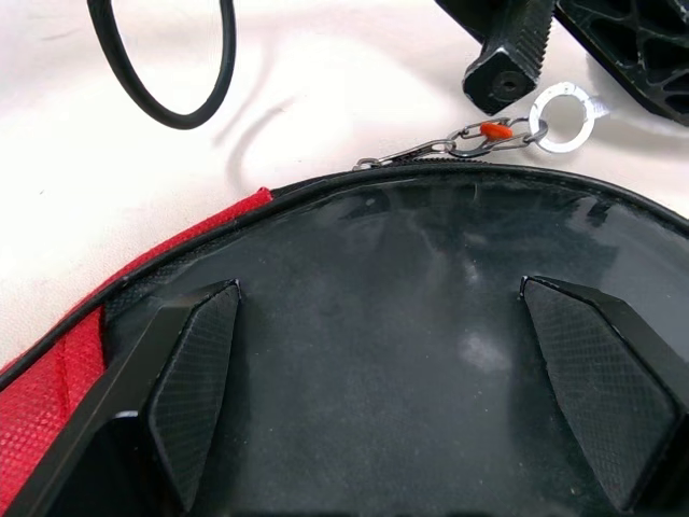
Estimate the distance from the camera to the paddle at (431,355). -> The paddle at (431,355) sits about 9.7 cm away.
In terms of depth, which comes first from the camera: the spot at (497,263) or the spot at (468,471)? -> The spot at (468,471) is closest.
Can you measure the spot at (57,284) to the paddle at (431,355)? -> ~10.0 cm
